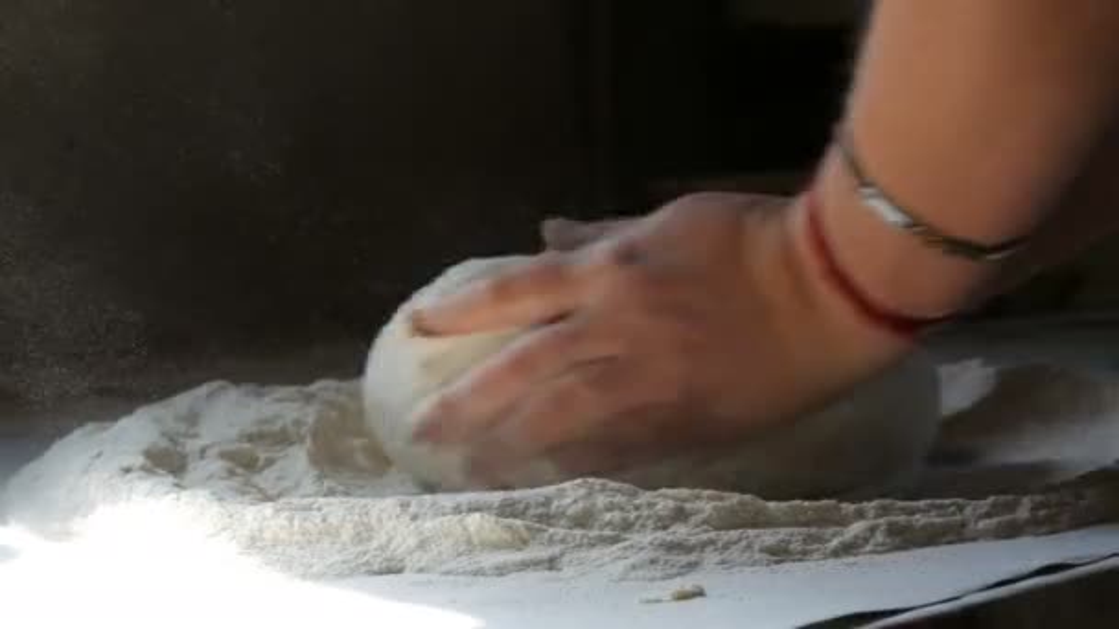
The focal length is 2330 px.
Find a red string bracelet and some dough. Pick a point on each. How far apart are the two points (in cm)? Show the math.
Red string bracelet: at (853, 289), depth ≈ 85.7 cm
Dough: at (755, 466), depth ≈ 92.6 cm
Difference in the image plane ≈ 7.6 cm
Depth difference = 92.6 − 85.7 = 6.9 cm
Distance = √(difference in the image plane² + depth difference²) = √(7.6² + 6.9²) = 10.3 cm
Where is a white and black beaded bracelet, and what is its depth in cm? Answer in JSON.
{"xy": [913, 221], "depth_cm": 83.0}
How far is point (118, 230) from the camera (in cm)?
119.8
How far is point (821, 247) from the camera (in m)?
0.859
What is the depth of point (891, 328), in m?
0.865
